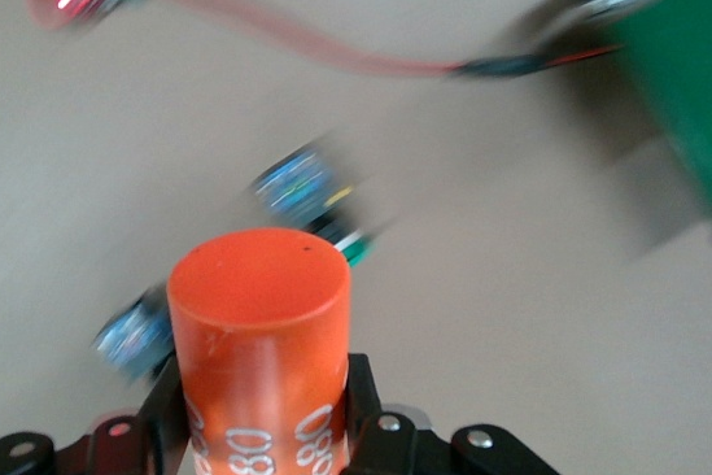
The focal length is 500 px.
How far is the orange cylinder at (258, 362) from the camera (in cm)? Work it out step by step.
Physical size ≈ 4.3 cm
Edge pixels: (179, 362), (346, 362)
Apparent size = 346 - 179 = 167 px
Distance from the camera = focal length · physical size / apparent size = 500 · 4.3 / 167 = 12.9 cm
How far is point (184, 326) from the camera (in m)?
0.12
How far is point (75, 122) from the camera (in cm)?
31.7
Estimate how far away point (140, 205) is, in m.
0.33
